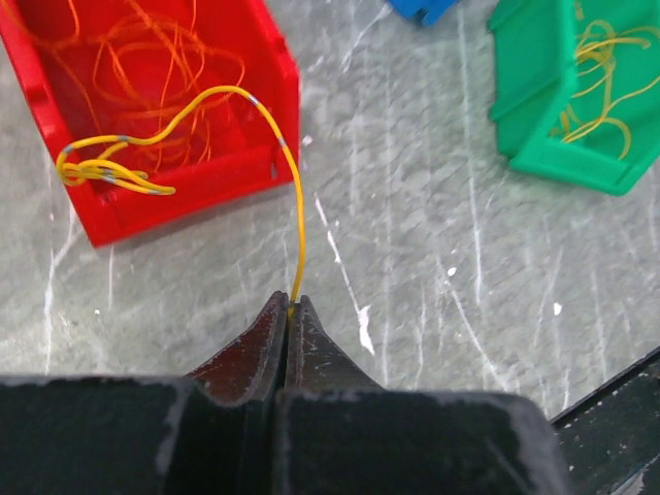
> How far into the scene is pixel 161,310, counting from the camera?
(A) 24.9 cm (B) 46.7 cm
(A)
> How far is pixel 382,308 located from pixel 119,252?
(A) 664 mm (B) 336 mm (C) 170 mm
(C)
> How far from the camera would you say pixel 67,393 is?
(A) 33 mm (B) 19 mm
(A)
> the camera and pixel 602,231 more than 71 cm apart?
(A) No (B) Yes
(A)
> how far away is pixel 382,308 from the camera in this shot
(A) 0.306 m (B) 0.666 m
(A)
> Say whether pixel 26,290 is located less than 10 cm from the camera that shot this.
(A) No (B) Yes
(A)
